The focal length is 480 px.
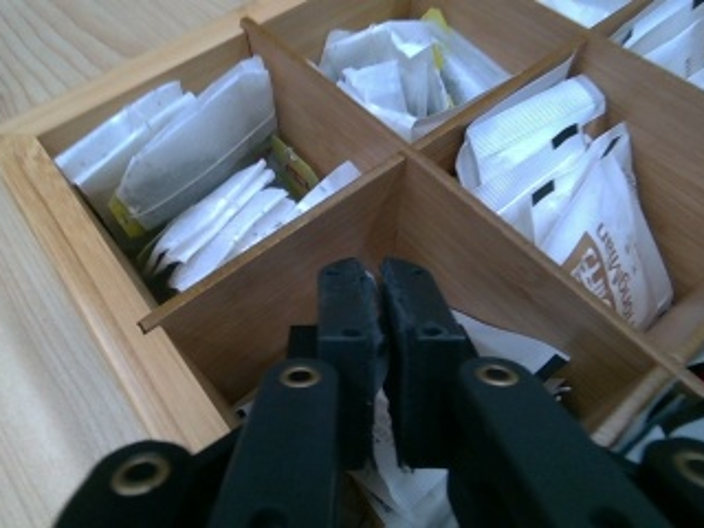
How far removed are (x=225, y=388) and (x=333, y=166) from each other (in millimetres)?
71

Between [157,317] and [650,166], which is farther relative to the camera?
[650,166]

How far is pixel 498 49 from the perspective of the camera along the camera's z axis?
0.160m

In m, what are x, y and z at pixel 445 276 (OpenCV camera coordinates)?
(0.025, 0.003, 0.131)

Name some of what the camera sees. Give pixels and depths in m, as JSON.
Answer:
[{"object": "white tea sachet", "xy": [507, 344], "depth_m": 0.117}]

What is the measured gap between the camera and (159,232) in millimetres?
143

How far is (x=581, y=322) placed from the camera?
0.098 metres

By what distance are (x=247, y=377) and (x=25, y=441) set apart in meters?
0.090

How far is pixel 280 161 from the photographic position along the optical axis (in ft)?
0.524

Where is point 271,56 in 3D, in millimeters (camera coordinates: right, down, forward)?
(-23, -60, 137)

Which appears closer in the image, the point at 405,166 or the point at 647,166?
the point at 405,166

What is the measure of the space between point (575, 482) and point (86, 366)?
16.5cm

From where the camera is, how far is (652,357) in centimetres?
8.7

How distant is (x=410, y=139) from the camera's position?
13.2cm

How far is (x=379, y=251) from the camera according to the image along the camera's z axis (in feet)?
0.417

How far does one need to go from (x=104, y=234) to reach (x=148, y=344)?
0.035m

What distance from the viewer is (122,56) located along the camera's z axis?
25.2cm
